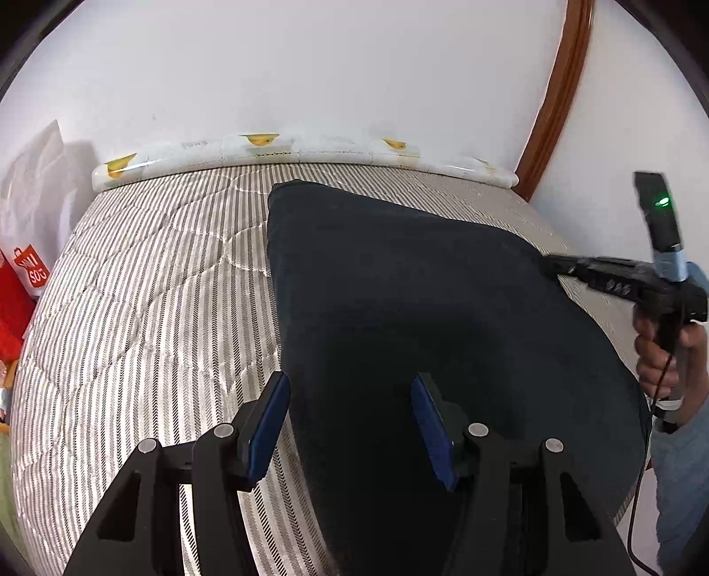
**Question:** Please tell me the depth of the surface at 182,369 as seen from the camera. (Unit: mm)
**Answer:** 158

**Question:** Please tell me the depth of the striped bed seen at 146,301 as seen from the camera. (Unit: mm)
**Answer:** 185

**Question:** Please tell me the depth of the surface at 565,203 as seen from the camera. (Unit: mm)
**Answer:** 525

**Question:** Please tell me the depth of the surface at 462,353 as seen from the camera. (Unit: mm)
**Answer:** 142

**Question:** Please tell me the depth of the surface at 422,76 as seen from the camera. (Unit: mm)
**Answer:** 369

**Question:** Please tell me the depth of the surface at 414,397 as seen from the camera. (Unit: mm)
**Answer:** 111

